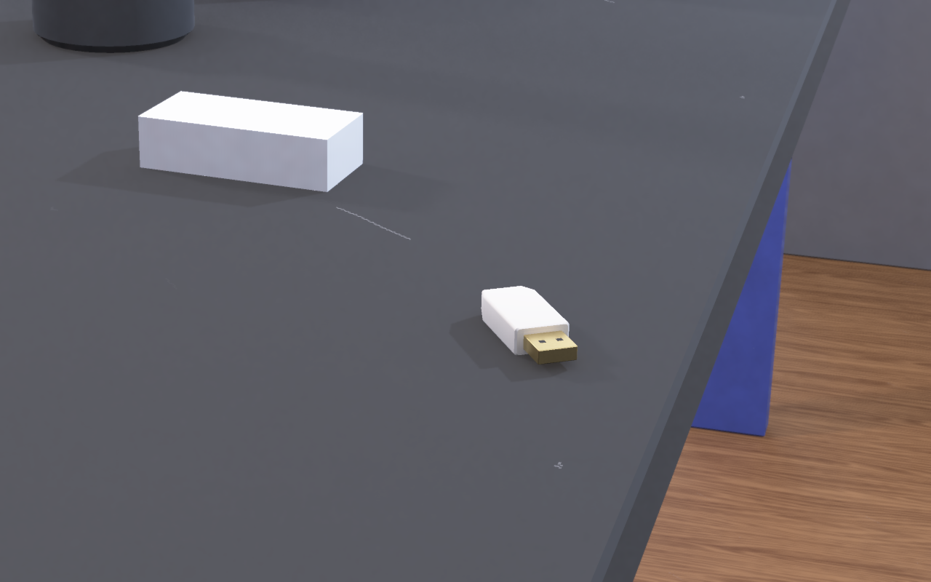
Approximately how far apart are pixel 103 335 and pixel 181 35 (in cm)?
33.3

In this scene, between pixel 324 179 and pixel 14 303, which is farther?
pixel 324 179

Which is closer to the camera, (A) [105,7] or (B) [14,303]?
(B) [14,303]

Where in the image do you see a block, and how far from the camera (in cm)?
(252, 140), 70.6 cm

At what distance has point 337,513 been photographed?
48.1cm

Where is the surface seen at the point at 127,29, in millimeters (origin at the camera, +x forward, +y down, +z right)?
(866, -114, -147)

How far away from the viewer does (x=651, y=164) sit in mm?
743

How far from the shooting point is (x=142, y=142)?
2.364 feet

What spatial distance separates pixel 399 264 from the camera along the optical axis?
639 mm

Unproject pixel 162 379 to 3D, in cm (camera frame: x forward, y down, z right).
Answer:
(55.1, 2.5, -8.4)

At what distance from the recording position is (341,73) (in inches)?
33.49

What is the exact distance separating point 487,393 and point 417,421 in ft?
0.09

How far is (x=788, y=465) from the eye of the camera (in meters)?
2.57

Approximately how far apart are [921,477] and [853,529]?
0.18 m

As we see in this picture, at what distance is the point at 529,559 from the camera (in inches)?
18.20

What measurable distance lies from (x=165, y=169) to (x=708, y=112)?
0.23m

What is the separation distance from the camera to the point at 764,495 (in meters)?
2.49

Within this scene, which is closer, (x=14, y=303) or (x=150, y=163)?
(x=14, y=303)
